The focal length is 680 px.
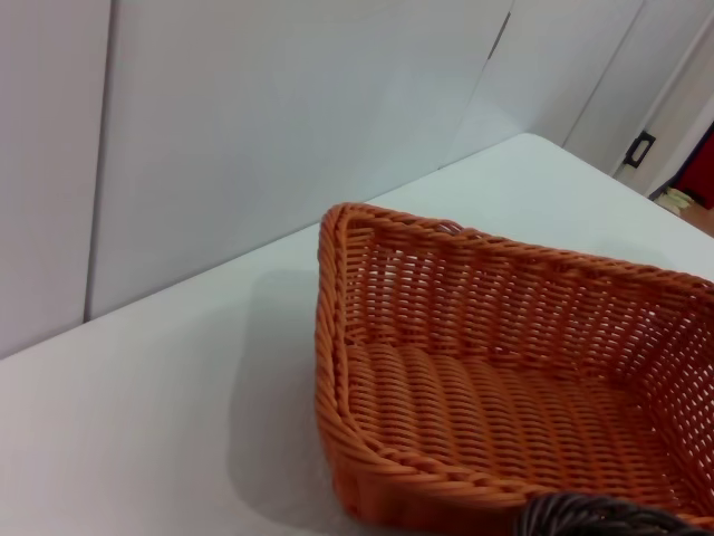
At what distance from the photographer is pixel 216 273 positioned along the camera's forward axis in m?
0.511

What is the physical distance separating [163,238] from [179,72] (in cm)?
12.1

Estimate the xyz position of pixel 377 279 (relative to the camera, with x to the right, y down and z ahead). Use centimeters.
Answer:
(2.0, 0.6, 47.9)

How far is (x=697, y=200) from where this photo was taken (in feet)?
8.748

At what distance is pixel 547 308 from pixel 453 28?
0.255 meters

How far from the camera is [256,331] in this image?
0.471 meters

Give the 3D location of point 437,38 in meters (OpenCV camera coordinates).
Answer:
(0.074, -0.195, 0.572)

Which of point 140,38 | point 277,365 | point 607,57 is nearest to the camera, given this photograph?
point 140,38

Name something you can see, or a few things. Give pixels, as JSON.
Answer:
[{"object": "orange basket", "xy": [480, 391]}]

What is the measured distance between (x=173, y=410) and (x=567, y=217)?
0.534 metres

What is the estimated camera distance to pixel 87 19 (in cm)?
30.3

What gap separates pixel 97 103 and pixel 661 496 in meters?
0.419

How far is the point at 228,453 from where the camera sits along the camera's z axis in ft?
1.272

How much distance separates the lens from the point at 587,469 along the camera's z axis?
45.3 cm

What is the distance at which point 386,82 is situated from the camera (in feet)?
1.799

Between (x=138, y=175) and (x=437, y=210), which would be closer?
(x=138, y=175)

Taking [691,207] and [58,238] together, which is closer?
[58,238]

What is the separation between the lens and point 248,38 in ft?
1.278
